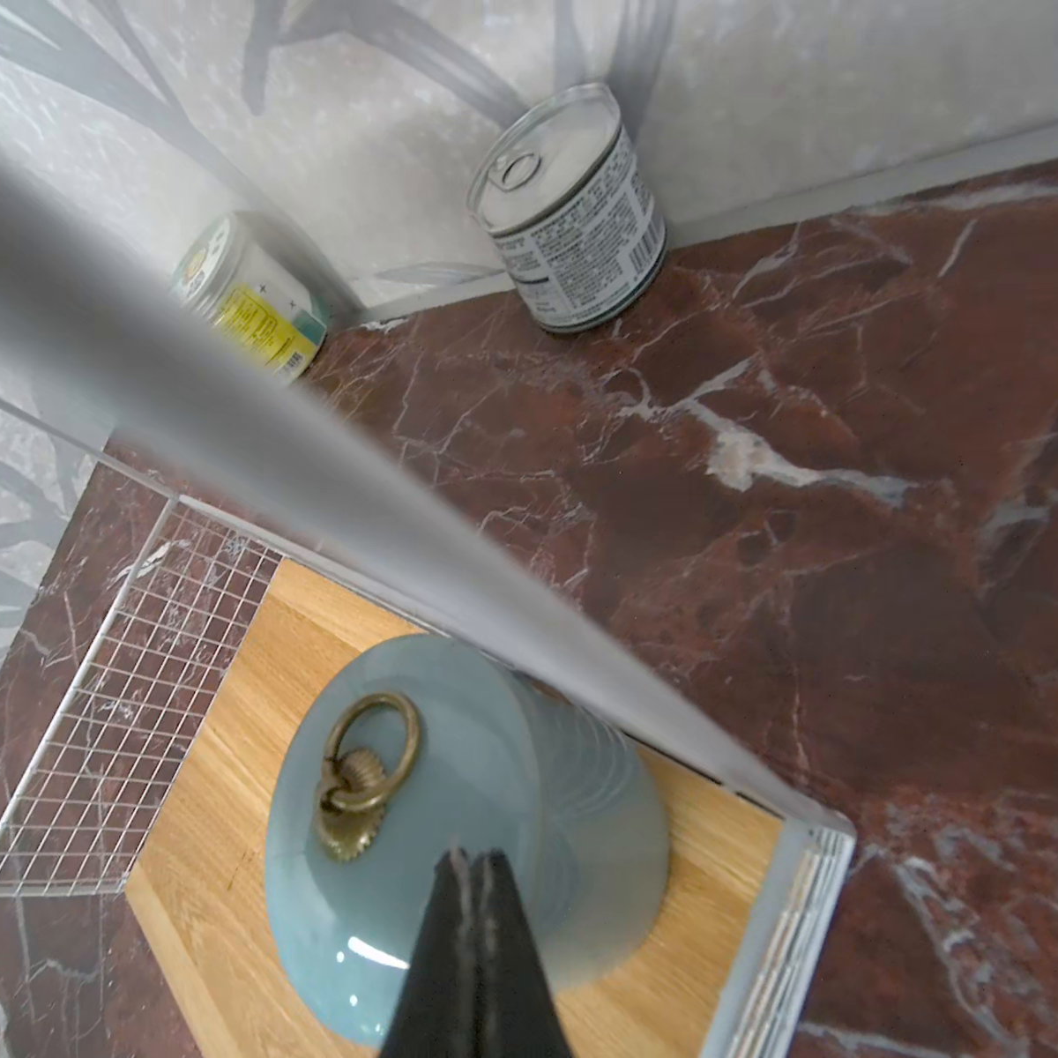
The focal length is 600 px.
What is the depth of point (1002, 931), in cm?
14.1
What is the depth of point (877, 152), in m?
0.240
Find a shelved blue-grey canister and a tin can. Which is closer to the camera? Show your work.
Shelved blue-grey canister: pixel (468, 758), depth ≈ 12.8 cm
Tin can: pixel (562, 200), depth ≈ 23.9 cm
Depths: 12.8 < 23.9
Closer: shelved blue-grey canister
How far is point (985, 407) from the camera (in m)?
0.181
